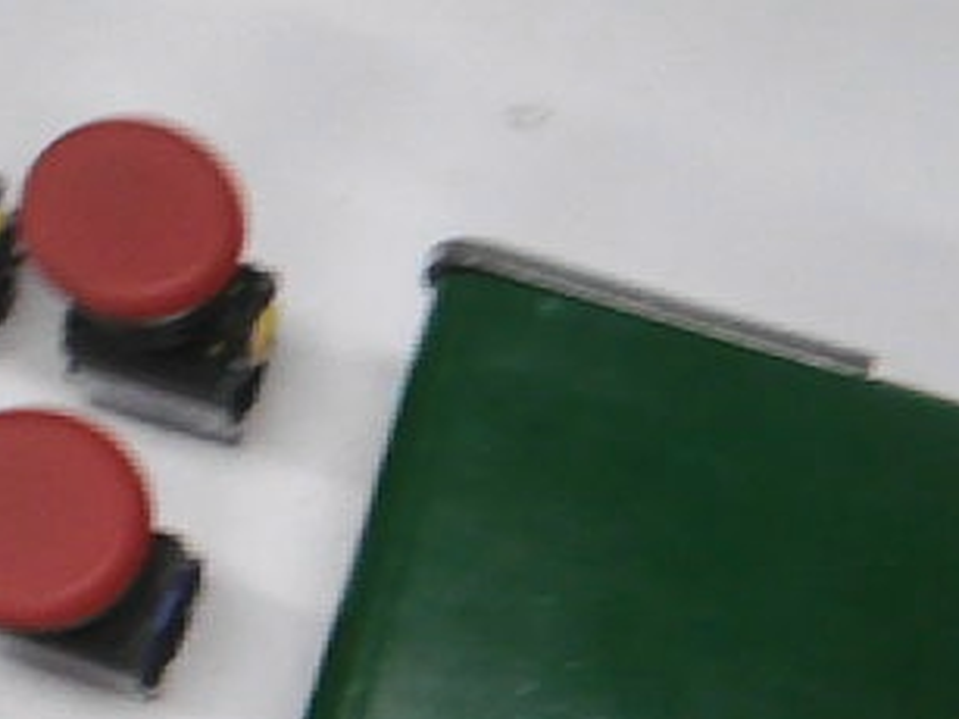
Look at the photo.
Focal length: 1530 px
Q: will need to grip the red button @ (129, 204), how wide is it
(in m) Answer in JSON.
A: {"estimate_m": 0.037}
